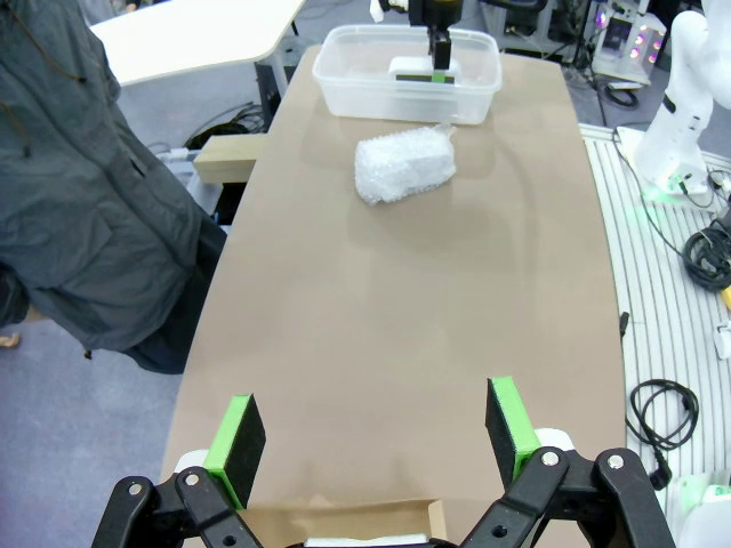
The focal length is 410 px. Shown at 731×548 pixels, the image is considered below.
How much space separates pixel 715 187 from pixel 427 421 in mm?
964

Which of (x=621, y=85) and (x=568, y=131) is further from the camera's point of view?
(x=621, y=85)

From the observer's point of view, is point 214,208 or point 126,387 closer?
point 126,387

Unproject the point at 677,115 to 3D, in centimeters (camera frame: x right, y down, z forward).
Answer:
(63.1, -33.6, 63.2)

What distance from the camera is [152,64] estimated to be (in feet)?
3.047

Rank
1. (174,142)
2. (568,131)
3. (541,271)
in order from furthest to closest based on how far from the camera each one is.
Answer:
(174,142) > (568,131) > (541,271)

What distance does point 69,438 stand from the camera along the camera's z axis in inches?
53.85

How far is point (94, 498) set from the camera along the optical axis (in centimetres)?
125.1

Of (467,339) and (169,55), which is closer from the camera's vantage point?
(467,339)

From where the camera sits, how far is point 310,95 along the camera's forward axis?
0.781m

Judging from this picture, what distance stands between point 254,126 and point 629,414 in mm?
2115

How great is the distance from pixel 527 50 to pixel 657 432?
251.3cm

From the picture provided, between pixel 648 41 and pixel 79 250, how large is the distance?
3240 mm

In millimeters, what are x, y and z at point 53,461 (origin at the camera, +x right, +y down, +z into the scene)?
(-1387, 797, 1314)

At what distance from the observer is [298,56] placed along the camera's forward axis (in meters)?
1.573

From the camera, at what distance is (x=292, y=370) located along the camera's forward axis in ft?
1.716

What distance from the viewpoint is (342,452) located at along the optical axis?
0.471 m

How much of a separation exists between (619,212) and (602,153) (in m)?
0.179

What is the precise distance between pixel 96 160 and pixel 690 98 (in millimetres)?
1046

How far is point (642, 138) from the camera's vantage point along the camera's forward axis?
793mm

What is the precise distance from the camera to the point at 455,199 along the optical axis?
2.086 feet

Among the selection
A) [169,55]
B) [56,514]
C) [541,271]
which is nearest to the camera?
[541,271]

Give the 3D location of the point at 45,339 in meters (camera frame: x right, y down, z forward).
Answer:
(-1.600, 0.293, 1.593)
